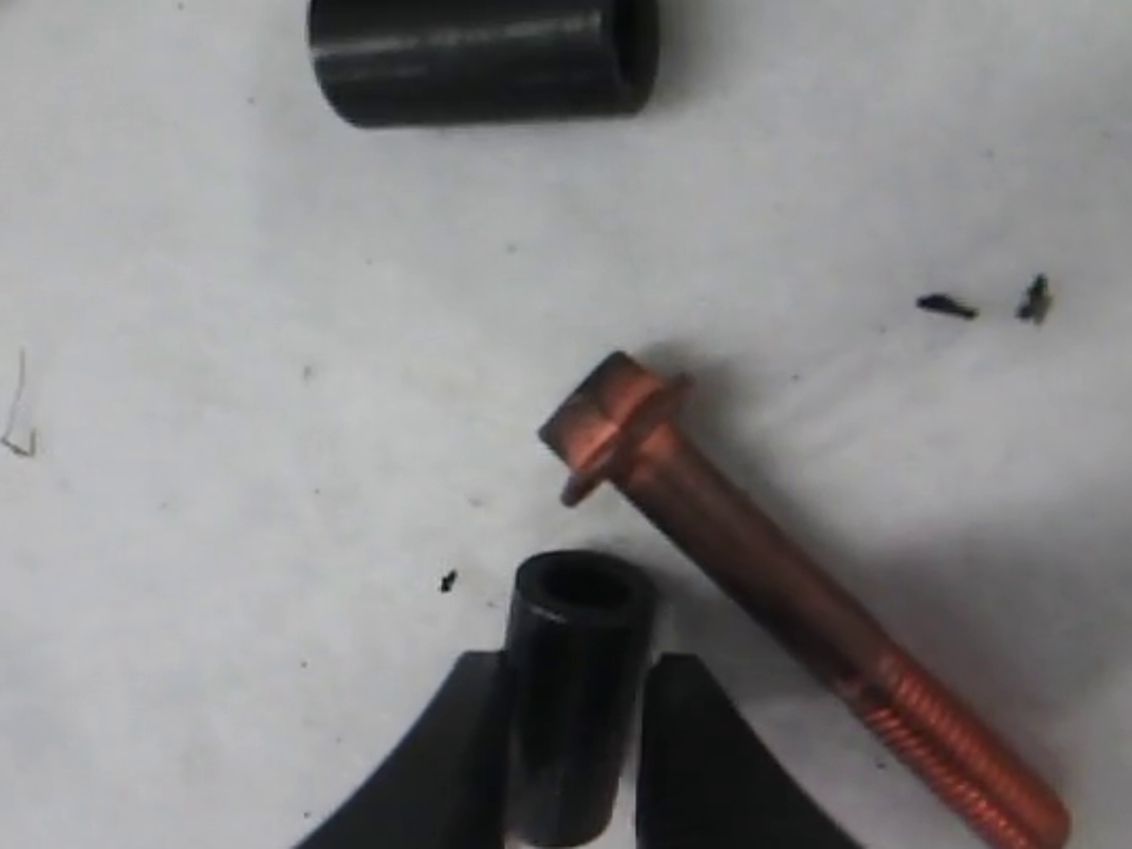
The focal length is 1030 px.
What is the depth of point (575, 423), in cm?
11.4
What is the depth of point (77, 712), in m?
0.185
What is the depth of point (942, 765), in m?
0.114
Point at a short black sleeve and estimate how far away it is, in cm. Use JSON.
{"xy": [581, 626], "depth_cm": 11.0}
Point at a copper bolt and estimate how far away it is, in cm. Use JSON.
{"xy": [801, 626], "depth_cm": 11.4}
